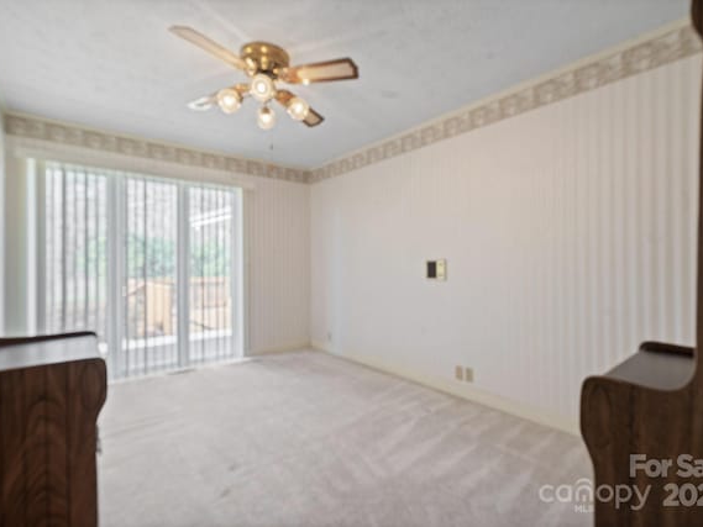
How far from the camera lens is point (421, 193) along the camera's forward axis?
142 inches

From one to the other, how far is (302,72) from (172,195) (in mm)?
2911

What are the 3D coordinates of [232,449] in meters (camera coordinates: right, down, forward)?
(-0.81, 1.28, 2.39)

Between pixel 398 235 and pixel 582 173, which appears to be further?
pixel 398 235

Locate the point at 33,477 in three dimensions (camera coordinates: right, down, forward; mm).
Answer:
(-1070, 722, 1192)

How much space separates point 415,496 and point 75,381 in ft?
5.56

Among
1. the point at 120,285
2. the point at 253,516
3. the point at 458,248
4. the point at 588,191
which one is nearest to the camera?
the point at 253,516

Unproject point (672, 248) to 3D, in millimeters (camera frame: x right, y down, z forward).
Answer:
(1985, -92, 2047)

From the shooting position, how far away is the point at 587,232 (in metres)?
2.41

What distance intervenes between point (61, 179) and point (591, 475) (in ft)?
16.8

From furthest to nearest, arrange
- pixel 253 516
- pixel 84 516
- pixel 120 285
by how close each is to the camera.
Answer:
pixel 120 285 → pixel 253 516 → pixel 84 516

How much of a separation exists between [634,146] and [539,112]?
0.73 metres

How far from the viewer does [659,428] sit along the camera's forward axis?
73 centimetres

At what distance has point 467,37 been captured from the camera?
214 centimetres

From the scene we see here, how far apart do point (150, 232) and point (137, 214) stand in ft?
0.78

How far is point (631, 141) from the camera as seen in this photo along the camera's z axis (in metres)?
2.20

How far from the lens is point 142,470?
2.17 meters

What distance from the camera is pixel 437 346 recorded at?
346 centimetres

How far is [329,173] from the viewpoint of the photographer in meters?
4.90

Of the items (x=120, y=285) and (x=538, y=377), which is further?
(x=120, y=285)

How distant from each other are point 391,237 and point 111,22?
115 inches

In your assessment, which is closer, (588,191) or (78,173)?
(588,191)

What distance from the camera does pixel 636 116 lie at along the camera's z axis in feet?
7.16
